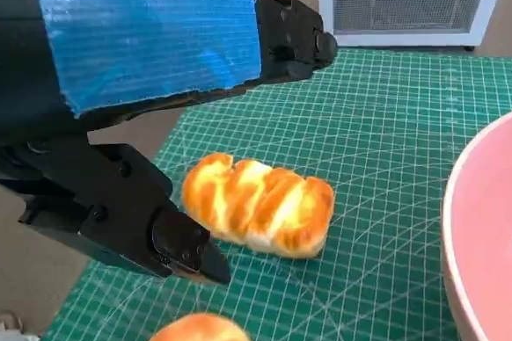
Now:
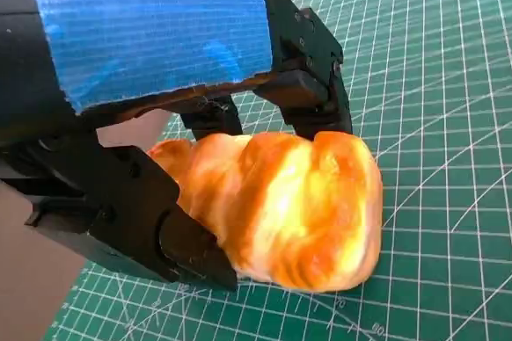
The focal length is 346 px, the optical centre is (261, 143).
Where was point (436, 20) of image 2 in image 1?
[371, 111]
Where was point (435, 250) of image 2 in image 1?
[345, 250]
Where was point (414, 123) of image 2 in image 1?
[346, 177]
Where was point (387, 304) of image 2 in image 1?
[317, 274]
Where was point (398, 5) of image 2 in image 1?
[351, 90]
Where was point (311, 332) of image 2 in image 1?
[276, 284]
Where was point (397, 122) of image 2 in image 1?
[337, 174]
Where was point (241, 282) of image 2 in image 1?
[235, 253]
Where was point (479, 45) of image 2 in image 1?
[390, 137]
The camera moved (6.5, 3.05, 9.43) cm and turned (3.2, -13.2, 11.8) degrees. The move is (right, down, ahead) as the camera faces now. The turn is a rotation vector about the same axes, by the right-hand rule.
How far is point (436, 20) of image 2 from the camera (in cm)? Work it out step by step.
Match in image 1: (371, 111)
Lens distortion: small
With the camera's turn undone = (371, 111) rotated by (-3.2, 13.2, -11.8) degrees = (458, 95)
Disparity in y = 95 − 20 = 75 px
Pixels from centre = 95 − 143 = -48 px
Depth = (focal length × move down − pixels from centre × move ahead) / disparity = (346 × 3.05 − (-48) × 9.43) / 75 = (1055.3 − (-452.64)) / 75 = 1507.94 / 75 = 20.1 cm
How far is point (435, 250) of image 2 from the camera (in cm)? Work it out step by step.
Match in image 1: (345, 250)
Lens distortion: small
With the camera's turn undone = (345, 250) rotated by (-3.2, 13.2, -11.8) degrees = (464, 252)
Disparity in x = 464 − 435 = 29 px
Pixels from centre = 464 − 261 = 203 px
Depth = (focal length × move right − pixels from centre × move ahead) / disparity = (346 × 6.5 − 203 × 9.43) / 29 = (2249 − 1914.29) / 29 = 334.71 / 29 = 11.5 cm
